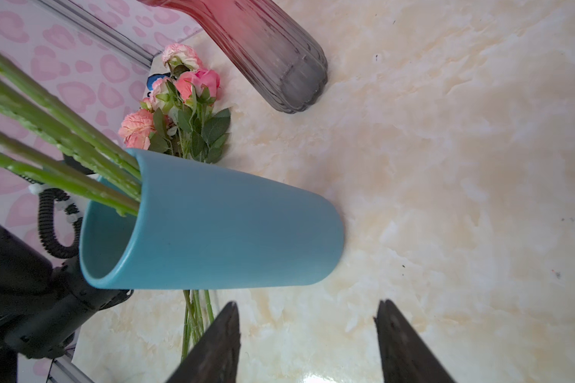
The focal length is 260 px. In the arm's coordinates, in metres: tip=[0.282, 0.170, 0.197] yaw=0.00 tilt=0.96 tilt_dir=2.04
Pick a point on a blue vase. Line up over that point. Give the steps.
Blue vase: at (226, 229)
Spot straight below the gripper: (411, 286)
Offset right in the image ≈ -0.071 m
Offset up in the image ≈ 0.037 m
Image right, in the arm's axes = (cos(yaw), sin(yaw)) = (cos(0.00), sin(0.00)) = (1.000, 0.000)
Image up, in the arm's axes = (-sin(yaw), cos(yaw)) = (0.000, 1.000)
Move = offset right * image right + offset up * image up = -0.071 * (1.000, 0.000) + 0.037 * (0.000, 1.000) = (-0.071, 0.037) m
Target = tip + move = (0.282, 0.170) + (-0.071, 0.037) = (0.211, 0.207) m
Distance to move = sqrt((-0.071)^2 + 0.037^2) = 0.080 m
Lined up to begin with (within 0.02 m)? 0.080 >= 0.02, so no
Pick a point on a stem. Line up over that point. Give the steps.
Stem: at (84, 129)
Spot straight below the gripper: (411, 286)
Offset right in the image ≈ -0.085 m
Offset up in the image ≈ 0.072 m
Image right, in the arm's axes = (cos(yaw), sin(yaw)) = (cos(0.00), sin(0.00)) = (1.000, 0.000)
Image up, in the arm's axes = (-sin(yaw), cos(yaw)) = (0.000, 1.000)
Move = offset right * image right + offset up * image up = -0.085 * (1.000, 0.000) + 0.072 * (0.000, 1.000) = (-0.085, 0.072) m
Target = tip + move = (0.282, 0.170) + (-0.085, 0.072) = (0.197, 0.242) m
Distance to move = sqrt((-0.085)^2 + 0.072^2) = 0.111 m
Lined up to begin with (within 0.02 m)? 0.111 >= 0.02, so no
